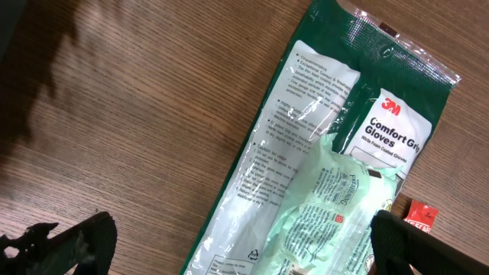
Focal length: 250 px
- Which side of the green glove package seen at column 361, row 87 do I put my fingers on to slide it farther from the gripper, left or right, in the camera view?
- left
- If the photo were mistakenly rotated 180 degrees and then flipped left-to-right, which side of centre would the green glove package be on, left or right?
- right
